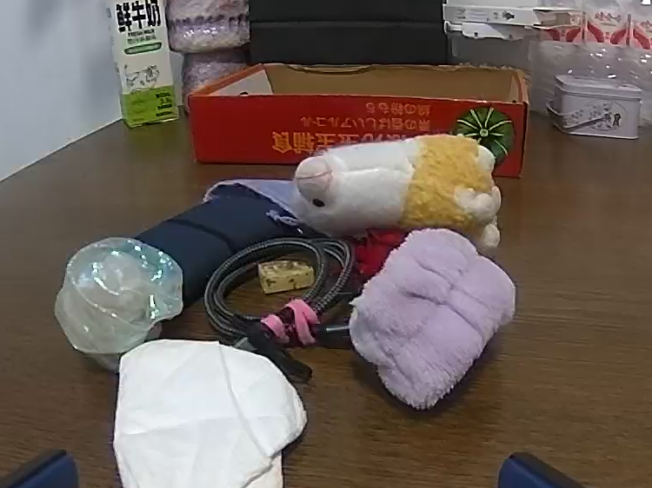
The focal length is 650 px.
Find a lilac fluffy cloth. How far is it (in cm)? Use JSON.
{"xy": [431, 317], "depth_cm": 26.7}
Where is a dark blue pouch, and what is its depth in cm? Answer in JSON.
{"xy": [202, 234], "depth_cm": 40.5}
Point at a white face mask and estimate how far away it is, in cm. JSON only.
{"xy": [202, 433], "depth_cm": 26.1}
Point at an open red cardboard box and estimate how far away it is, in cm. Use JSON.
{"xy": [349, 121], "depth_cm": 58.1}
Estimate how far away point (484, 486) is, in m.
0.239
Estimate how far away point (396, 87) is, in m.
0.769
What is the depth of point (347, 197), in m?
0.357
